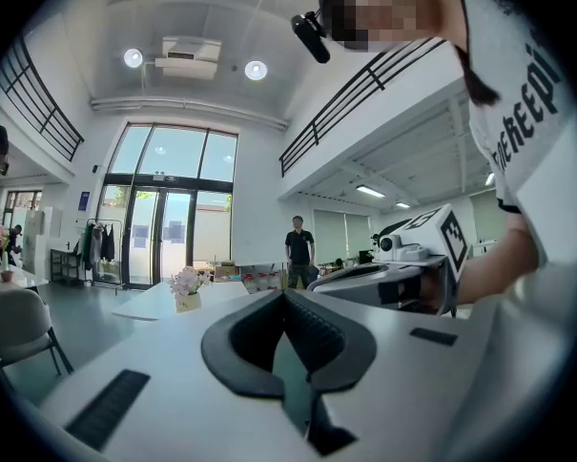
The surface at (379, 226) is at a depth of 5.52 meters.
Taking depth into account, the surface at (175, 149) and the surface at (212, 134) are 1.09 meters apart.
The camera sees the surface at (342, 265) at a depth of 4.65 meters.
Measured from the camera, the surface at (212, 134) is 3.20 meters away.
